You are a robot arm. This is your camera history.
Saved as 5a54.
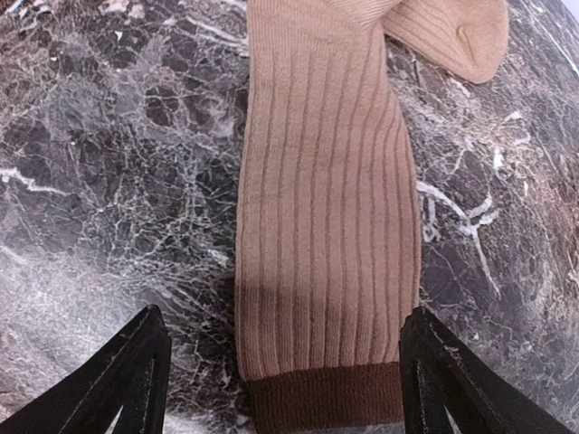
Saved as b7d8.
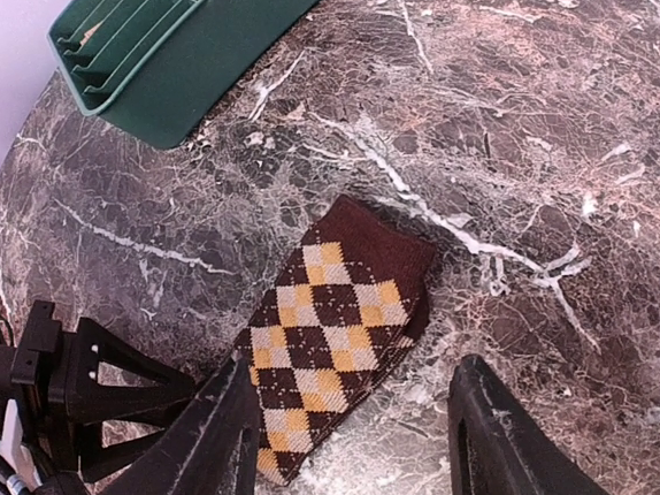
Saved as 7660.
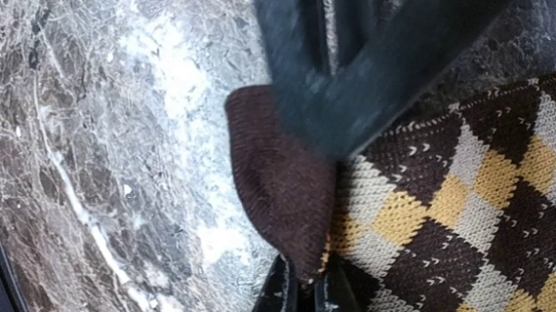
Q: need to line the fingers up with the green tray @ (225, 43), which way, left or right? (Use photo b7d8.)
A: left
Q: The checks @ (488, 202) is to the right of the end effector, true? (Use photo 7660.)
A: yes
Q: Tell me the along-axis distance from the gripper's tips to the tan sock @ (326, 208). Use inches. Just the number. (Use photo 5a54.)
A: 2.2
